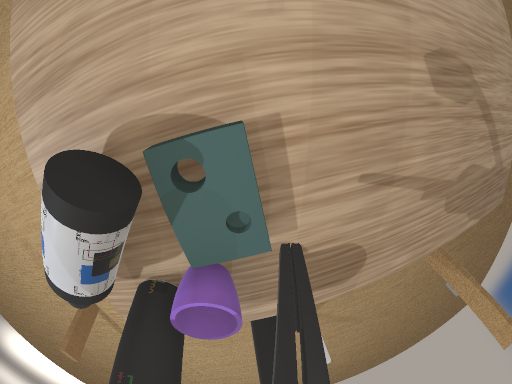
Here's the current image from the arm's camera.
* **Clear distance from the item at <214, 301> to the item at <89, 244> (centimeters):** 4.9
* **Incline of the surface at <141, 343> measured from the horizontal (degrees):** 90
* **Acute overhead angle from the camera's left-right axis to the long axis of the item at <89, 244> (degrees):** 57
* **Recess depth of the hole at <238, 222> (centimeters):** 0.7
